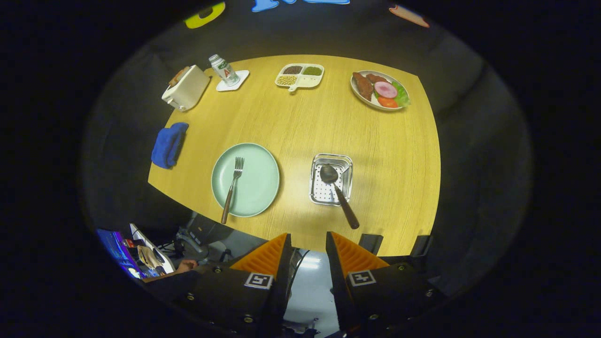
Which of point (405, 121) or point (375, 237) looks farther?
point (405, 121)

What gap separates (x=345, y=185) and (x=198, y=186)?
17.46 inches

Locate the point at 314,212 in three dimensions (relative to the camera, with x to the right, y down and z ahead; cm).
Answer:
(2.3, 10.1, 35.4)

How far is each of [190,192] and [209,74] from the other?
74.3cm

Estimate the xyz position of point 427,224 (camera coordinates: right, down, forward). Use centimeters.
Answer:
(34.7, 15.9, 30.9)

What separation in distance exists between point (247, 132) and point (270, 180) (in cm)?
19.1

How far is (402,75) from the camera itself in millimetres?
406

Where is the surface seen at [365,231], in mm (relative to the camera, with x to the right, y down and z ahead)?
(149, 156, 330)

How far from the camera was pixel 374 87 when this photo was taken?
380 mm

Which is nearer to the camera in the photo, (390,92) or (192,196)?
(390,92)

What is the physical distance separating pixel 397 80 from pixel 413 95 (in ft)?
0.30

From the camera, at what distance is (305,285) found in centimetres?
98.8

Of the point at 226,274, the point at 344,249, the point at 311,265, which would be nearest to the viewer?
the point at 226,274

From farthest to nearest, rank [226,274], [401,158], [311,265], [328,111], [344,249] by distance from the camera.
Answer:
[311,265]
[328,111]
[401,158]
[344,249]
[226,274]

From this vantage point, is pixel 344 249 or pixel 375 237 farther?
pixel 375 237

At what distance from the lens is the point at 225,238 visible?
1.14 m

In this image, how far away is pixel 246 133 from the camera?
422mm

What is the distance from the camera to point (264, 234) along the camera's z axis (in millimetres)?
358

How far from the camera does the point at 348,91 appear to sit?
0.41 meters

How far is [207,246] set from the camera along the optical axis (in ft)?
3.71

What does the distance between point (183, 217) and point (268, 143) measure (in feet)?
4.53

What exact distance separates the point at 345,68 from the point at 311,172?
488mm

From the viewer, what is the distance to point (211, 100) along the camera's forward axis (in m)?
0.48
